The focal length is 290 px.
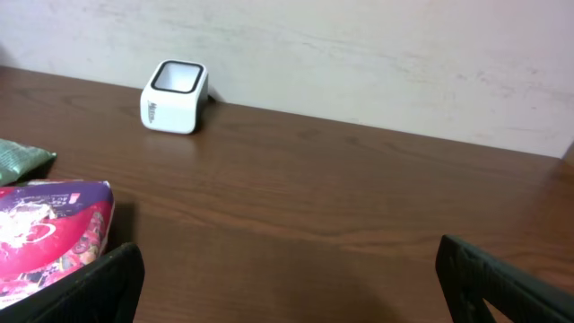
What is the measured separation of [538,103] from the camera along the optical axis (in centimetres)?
56.4

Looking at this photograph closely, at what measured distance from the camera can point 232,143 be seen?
0.479 metres

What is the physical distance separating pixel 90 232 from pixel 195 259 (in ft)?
0.312

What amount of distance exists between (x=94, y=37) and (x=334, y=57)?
0.474 m

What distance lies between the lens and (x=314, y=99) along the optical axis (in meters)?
0.596

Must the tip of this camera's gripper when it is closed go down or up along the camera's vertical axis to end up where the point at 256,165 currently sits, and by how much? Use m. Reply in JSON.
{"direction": "up", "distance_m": 0.027}

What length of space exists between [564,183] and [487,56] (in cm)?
26.9

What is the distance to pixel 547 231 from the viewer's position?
395 millimetres

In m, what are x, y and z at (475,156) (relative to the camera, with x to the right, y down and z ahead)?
(0.374, -0.007, 0.564)

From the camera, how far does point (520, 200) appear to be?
45.2cm

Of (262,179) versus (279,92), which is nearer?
(262,179)

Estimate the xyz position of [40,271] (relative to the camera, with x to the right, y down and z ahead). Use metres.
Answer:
(-0.162, 0.074, 0.192)

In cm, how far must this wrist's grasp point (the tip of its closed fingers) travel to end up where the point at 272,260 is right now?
21.0

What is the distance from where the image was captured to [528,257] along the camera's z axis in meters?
0.347

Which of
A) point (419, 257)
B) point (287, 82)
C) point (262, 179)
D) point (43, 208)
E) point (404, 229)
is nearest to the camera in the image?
point (43, 208)

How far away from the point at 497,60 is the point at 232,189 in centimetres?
53.2

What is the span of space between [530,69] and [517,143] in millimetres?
156

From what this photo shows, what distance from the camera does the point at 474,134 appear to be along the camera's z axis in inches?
23.81

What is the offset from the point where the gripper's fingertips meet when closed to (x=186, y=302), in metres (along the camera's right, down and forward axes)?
(-0.082, 0.086, 0.150)

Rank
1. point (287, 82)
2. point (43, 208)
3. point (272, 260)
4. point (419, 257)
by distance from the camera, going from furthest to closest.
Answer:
point (287, 82)
point (419, 257)
point (272, 260)
point (43, 208)

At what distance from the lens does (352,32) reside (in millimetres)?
526

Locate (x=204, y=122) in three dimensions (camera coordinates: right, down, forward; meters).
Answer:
(-0.146, -0.068, 0.527)

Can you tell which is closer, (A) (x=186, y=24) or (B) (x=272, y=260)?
(B) (x=272, y=260)

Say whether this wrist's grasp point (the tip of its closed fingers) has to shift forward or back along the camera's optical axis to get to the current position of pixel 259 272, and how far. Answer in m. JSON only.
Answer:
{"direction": "forward", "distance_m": 0.185}

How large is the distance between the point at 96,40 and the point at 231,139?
14.21 inches

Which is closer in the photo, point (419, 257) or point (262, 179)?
point (419, 257)

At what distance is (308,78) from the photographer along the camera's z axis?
575mm
